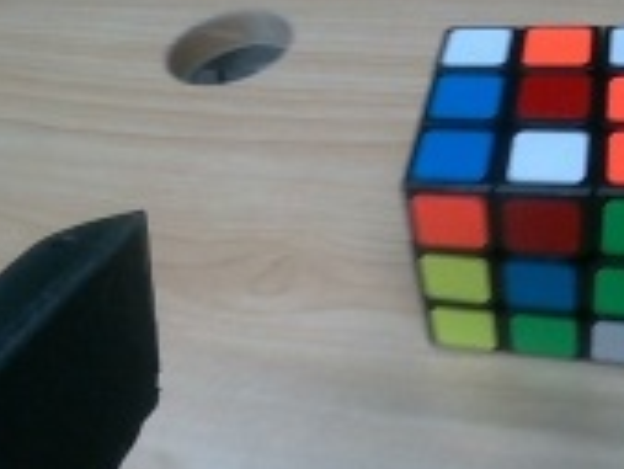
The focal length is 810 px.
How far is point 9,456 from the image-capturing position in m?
0.069

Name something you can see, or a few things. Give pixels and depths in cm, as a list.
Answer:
- puzzle cube [552, 197]: 14.7 cm

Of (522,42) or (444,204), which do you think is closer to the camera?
(444,204)

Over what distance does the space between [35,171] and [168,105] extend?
50mm

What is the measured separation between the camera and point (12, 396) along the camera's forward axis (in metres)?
0.069

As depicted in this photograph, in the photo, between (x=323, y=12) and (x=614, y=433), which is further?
(x=323, y=12)

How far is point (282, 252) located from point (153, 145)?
0.075 metres

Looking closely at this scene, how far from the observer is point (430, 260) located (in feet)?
0.558

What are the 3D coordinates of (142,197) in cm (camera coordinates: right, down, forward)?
(-5.3, -1.2, 26.1)

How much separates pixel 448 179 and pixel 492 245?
0.059ft

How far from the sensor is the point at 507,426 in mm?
176

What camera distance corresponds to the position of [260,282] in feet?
0.736

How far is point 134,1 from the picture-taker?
0.354 meters

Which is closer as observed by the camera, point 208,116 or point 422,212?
point 422,212

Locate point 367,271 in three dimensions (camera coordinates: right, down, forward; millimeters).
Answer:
(15, 10, 217)

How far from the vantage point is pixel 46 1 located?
0.371 meters

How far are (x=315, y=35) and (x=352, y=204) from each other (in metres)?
0.097

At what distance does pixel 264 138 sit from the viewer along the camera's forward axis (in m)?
0.268
